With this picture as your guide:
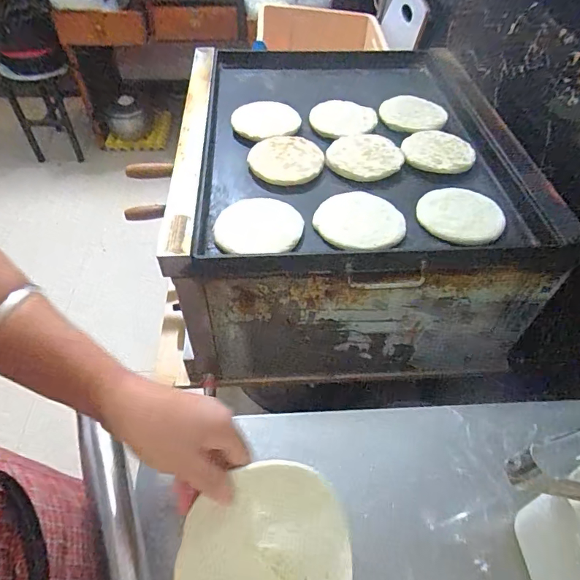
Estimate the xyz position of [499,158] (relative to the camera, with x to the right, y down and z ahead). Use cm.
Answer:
(33.8, -21.3, 69.4)

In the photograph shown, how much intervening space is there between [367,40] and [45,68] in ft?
4.10

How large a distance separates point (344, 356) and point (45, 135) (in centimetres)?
196.9

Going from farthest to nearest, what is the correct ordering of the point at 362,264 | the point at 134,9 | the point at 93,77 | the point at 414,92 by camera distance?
1. the point at 93,77
2. the point at 134,9
3. the point at 414,92
4. the point at 362,264

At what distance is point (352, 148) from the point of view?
0.74m

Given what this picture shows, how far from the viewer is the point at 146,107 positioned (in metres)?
2.08

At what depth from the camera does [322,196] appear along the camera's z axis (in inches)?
26.43

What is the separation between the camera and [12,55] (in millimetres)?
1674

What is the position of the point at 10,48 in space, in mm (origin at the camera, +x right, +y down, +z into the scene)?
(-1066, -921, 1638)

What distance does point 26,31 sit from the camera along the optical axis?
5.195ft

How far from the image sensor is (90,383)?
27.9 cm

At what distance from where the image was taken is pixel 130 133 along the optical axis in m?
2.05

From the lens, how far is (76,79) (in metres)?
1.82

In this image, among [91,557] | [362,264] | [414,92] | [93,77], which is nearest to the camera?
[91,557]

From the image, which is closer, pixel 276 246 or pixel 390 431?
pixel 390 431

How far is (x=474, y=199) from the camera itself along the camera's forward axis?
0.67 meters

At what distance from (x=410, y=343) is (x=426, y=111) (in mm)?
453

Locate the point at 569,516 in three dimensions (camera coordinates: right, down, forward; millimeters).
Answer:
(244, 198, 376)

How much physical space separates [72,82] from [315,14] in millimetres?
1116

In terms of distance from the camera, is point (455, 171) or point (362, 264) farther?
point (455, 171)

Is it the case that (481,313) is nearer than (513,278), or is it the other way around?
(513,278)

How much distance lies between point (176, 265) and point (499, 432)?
1.401ft

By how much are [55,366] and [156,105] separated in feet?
7.13
